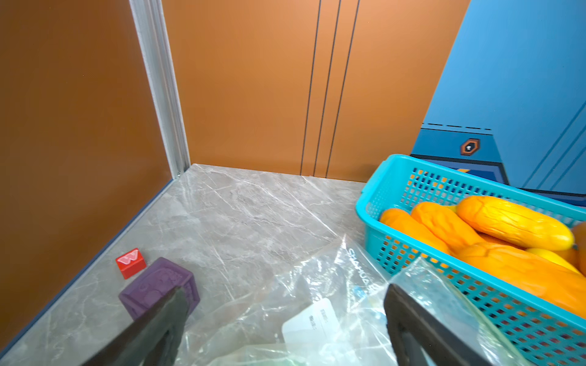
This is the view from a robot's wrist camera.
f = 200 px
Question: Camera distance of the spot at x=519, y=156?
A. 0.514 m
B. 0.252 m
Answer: A.

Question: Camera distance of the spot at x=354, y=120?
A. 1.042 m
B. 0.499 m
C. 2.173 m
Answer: B.

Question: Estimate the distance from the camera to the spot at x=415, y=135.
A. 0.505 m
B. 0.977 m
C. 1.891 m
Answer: A.

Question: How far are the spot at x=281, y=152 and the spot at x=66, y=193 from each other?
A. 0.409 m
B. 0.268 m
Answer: A.

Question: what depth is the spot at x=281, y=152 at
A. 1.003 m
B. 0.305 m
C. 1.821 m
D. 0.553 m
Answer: D.

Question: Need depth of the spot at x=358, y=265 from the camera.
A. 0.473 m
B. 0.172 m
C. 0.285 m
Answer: C.

